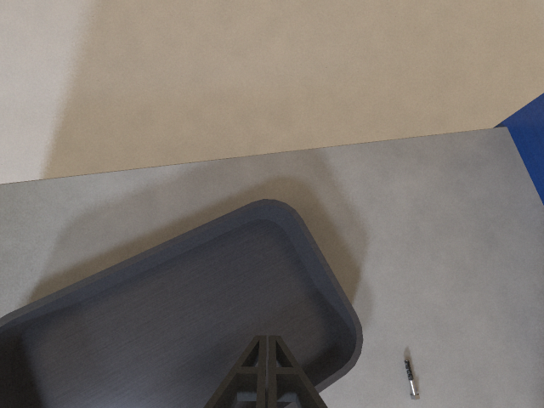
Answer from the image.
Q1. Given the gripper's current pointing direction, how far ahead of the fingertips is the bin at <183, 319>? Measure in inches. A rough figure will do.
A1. 7 inches

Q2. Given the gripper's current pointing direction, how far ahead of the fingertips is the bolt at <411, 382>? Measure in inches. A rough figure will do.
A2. 6 inches

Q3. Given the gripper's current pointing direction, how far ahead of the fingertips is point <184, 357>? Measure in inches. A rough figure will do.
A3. 6 inches

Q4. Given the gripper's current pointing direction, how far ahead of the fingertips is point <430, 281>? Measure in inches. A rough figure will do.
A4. 10 inches

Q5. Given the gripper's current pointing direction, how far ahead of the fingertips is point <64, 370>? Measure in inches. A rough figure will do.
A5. 5 inches

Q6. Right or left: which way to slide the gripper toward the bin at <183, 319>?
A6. left

